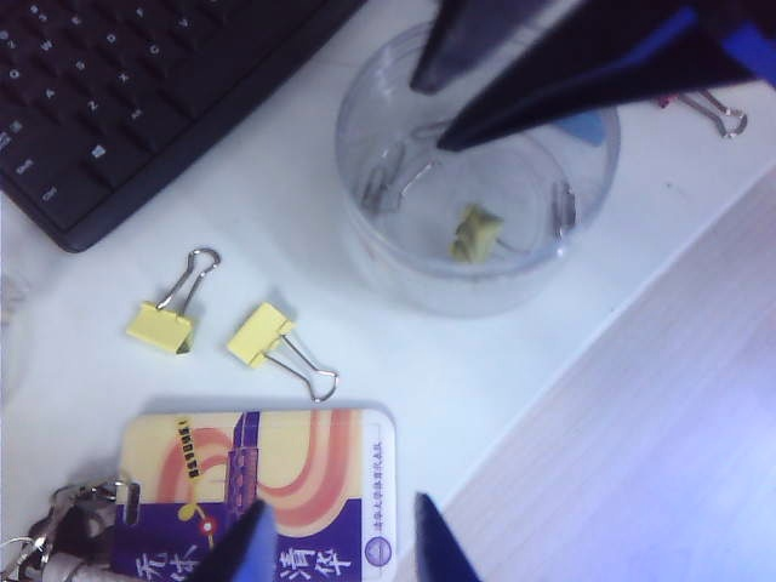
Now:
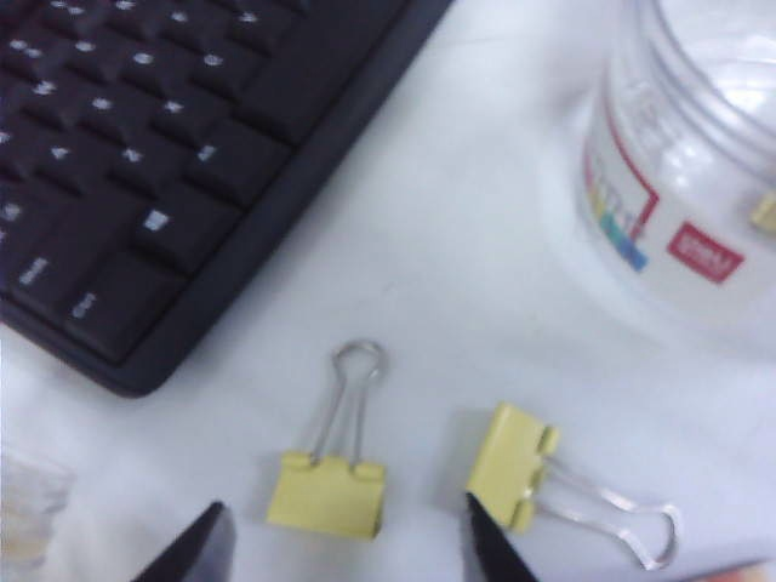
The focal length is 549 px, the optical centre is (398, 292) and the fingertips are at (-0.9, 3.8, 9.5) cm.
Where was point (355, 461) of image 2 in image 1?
[180, 314]
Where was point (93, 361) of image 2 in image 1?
[52, 227]
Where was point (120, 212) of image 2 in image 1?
[79, 141]
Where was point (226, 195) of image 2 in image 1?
[142, 144]
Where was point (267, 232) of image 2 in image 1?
[165, 171]
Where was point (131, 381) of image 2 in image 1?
[71, 243]
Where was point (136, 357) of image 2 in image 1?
[75, 230]
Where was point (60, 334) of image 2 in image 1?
[35, 207]
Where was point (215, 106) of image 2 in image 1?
[149, 81]
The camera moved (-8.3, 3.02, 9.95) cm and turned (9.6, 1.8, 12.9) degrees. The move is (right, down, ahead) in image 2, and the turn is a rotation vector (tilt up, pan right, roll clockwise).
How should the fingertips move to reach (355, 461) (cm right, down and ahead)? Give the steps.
In image 1: (180, 314)
Lens distortion: small
Corrected for the turn = (180, 314) rotated by (-9.6, -1.8, -12.9) degrees = (175, 461)
Parallax in x = 175 - 355 = -180 px
Pixels from centre = 175 - 398 = -223 px
Depth = (focal length * move right - pixels from centre * move ahead) / parallax = (549 * (-8.3) - (-223) * 9.95) / (-180) = (-4556.7 - (-2218.85)) / (-180) = -2337.85 / (-180) = 13.0 cm
Right of the camera = (x - centre x) * depth / focal length = (355 - 398) * 13.0 / 549 = -1.0 cm
Down from the camera = (y - centre y) * depth / focal length = (461 - 292) * 13.0 / 549 = 4.0 cm
Offset = (right, down, depth) - fingertips = (-1.0, 4.0, 13.0) - (-0.9, 3.8, 9.5) = (-0.1, 0.2, 3.5) cm
Between the fingers? no
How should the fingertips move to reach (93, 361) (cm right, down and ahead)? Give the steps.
In image 1: (52, 227)
Lens distortion: small
Corrected for the turn = (52, 227) rotated by (-9.6, -1.8, -12.9) degrees = (30, 401)
Parallax in x = 30 - 93 = -63 px
Pixels from centre = 30 - 398 = -368 px
Depth = (focal length * move right - pixels from centre * move ahead) / parallax = (549 * (-8.3) - (-368) * 9.95) / (-63) = (-4556.7 - (-3661.6)) / (-63) = -895.1 / (-63) = 14.2 cm
Right of the camera = (x - centre x) * depth / focal length = (93 - 398) * 14.2 / 549 = -7.9 cm
Down from the camera = (y - centre y) * depth / focal length = (361 - 292) * 14.2 / 549 = 1.8 cm
Offset = (right, down, depth) - fingertips = (-7.9, 1.8, 14.2) - (-0.9, 3.8, 9.5) = (-7.0, -2.0, 4.7) cm
Between the fingers? no
